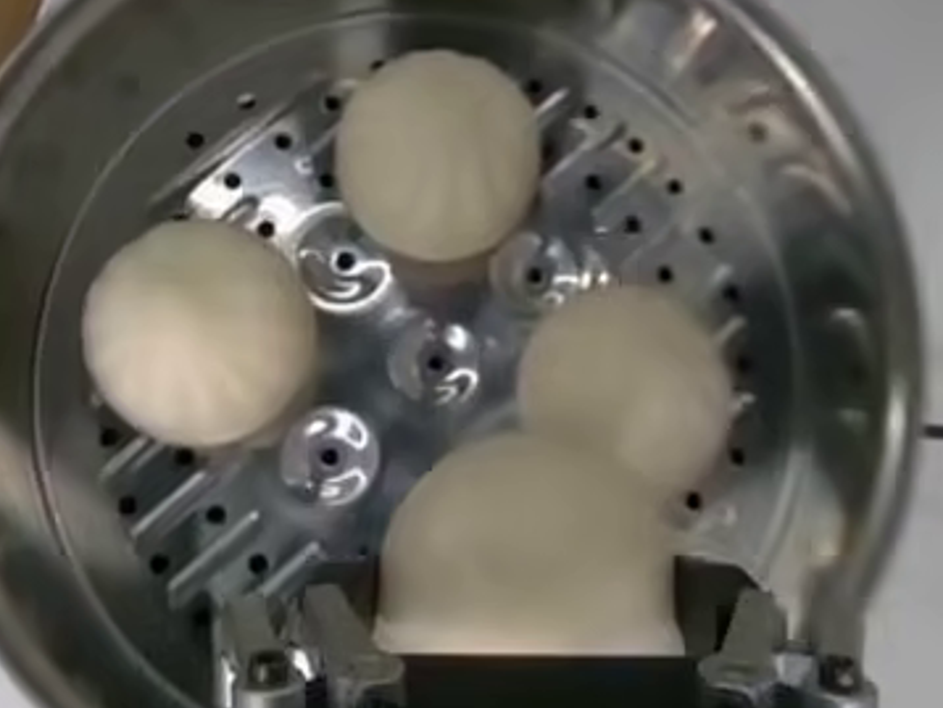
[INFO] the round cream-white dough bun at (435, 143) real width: 72 mm
